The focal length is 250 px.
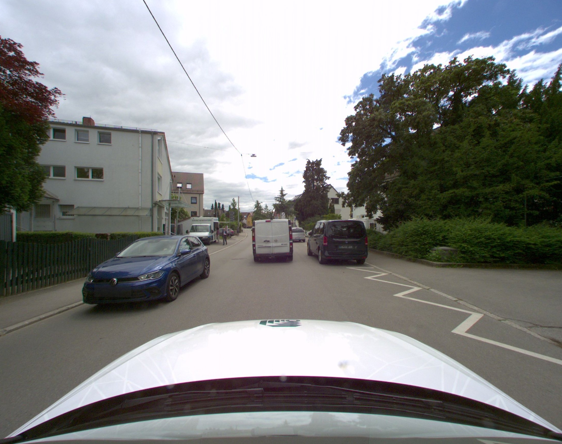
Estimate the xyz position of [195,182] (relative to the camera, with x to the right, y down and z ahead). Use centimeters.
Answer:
(-1737, -797, 5035)

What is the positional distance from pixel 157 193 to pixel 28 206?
1420 cm

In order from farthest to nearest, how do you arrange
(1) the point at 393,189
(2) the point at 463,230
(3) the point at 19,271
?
(1) the point at 393,189
(2) the point at 463,230
(3) the point at 19,271

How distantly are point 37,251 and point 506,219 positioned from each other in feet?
60.5

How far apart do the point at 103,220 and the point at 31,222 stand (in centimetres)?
382

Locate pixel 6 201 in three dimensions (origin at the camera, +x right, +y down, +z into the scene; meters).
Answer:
(-6.21, -0.45, 5.52)

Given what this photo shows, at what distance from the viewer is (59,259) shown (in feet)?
23.5

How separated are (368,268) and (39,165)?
34.6 ft

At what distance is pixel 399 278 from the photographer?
737cm

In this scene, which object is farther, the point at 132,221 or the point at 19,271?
the point at 132,221

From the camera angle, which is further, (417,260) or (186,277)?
(417,260)

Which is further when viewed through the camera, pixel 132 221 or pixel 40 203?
pixel 132 221

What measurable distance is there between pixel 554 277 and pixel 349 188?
11288mm

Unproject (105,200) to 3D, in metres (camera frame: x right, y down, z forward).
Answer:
(-12.79, -1.55, 17.88)

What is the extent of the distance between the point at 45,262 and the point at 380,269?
1031 cm

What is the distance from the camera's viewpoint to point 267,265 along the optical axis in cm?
1019

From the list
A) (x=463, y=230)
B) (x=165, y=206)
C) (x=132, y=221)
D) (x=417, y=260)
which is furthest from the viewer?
(x=165, y=206)

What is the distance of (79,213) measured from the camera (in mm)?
16075

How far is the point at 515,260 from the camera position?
29.7 feet

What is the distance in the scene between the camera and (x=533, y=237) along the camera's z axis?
8739 millimetres

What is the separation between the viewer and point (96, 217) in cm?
1769

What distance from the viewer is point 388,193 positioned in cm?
1350

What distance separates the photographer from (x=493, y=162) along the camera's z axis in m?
11.6
